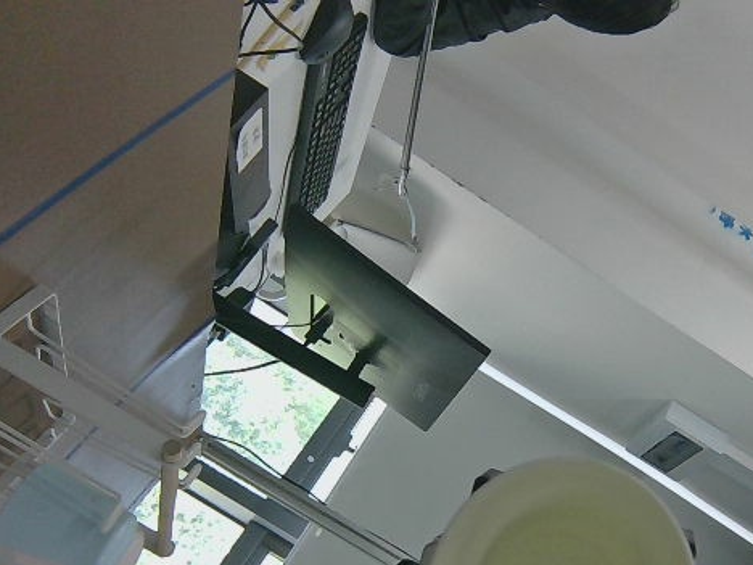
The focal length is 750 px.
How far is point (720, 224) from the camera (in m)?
2.427
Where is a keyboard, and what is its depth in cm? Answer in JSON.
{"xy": [329, 81], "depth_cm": 115.6}
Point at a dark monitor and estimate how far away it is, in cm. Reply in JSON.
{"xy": [385, 334], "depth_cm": 107.5}
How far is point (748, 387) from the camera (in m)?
2.410
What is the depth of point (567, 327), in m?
2.589
